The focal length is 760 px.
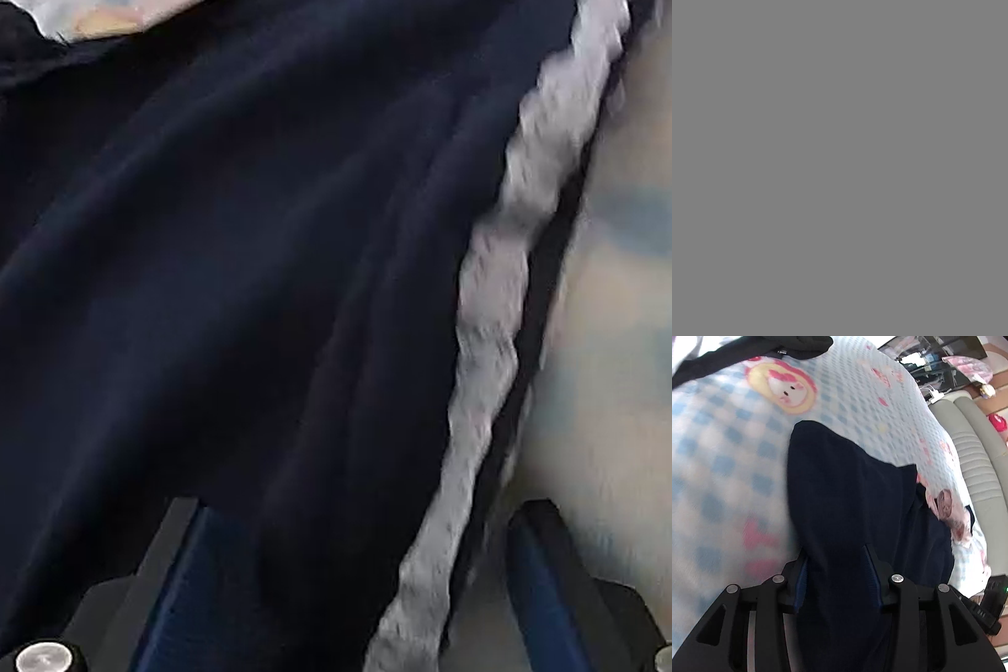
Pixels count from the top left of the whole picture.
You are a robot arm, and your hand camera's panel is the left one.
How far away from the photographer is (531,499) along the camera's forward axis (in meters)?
0.106

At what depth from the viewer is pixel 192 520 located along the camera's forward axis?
109 millimetres

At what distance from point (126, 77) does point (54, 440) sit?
0.353 ft

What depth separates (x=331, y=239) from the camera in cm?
13.7

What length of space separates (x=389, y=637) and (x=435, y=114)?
9.4 centimetres

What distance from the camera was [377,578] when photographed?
11.2 cm

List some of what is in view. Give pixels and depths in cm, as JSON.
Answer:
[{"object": "navy shorts", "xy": [162, 287], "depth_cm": 16.2}]

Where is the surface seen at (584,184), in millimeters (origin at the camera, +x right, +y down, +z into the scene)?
(40, -24, 115)

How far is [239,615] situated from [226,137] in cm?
10.4

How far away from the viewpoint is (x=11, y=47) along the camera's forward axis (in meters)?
0.229

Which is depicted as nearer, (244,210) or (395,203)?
(395,203)

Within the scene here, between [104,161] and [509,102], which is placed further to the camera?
[104,161]

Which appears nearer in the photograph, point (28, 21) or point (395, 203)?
point (395, 203)

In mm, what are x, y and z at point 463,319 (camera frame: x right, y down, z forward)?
(19, -2, 112)

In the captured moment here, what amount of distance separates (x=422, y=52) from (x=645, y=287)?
76 mm

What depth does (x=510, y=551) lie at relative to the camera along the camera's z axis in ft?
0.348

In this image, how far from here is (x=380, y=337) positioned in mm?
115

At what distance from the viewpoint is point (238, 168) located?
16.6 cm
